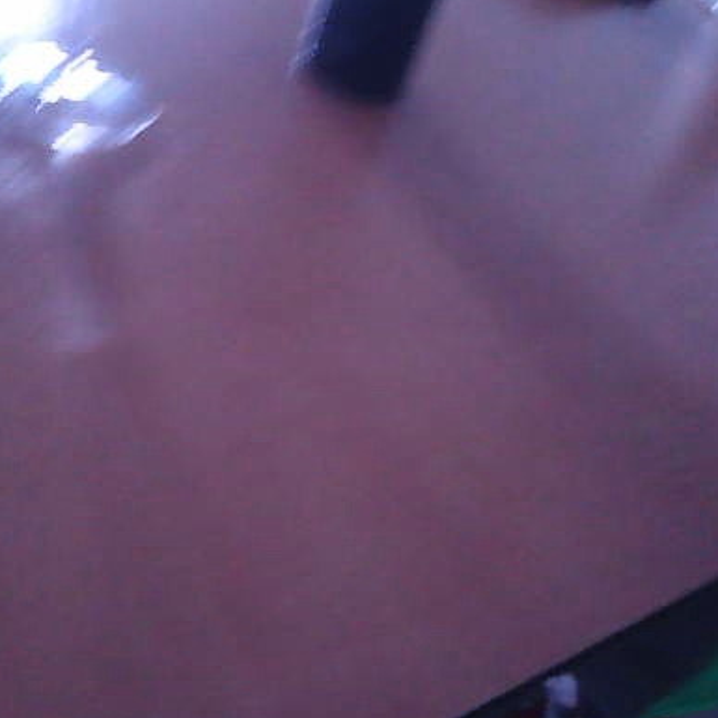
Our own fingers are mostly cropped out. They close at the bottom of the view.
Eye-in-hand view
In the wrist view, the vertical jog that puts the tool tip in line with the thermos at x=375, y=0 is 0.9 inches up.
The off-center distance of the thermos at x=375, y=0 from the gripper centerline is 1.9 inches right.
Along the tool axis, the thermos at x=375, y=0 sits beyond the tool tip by 17.0 inches.
